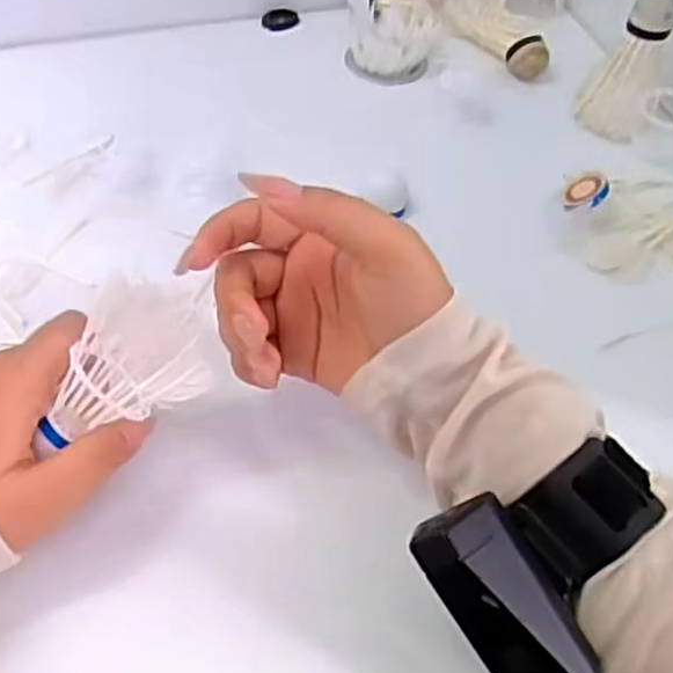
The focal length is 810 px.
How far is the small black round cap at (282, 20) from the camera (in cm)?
61.0
